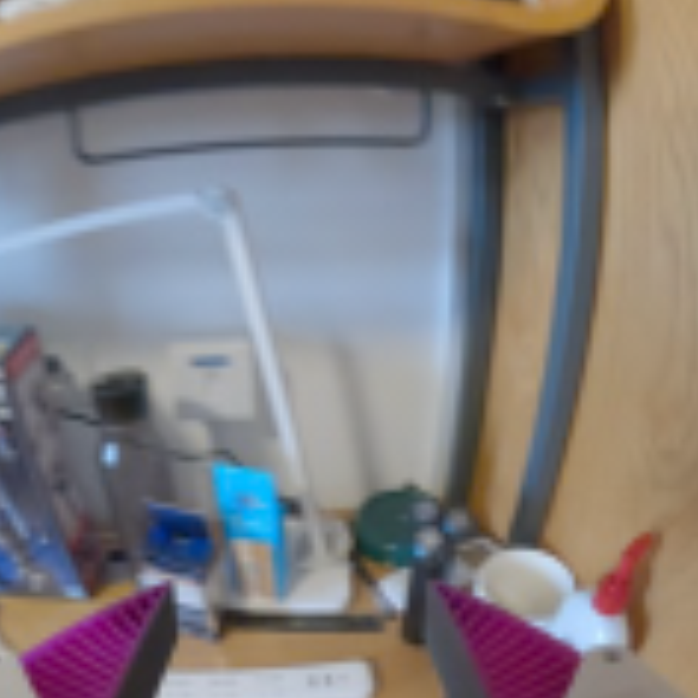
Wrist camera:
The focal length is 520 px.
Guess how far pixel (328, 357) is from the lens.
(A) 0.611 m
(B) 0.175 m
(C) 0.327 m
(A) 0.611 m
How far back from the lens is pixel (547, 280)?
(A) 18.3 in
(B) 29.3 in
(A) 18.3 in
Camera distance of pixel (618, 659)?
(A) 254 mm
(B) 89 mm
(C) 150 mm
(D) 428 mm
(B) 89 mm
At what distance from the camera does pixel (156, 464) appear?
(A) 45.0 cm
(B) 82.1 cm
(A) 45.0 cm
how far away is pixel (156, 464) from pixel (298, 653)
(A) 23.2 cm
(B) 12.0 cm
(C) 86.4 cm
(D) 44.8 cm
(A) 23.2 cm
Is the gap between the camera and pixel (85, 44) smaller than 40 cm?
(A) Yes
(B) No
(A) Yes
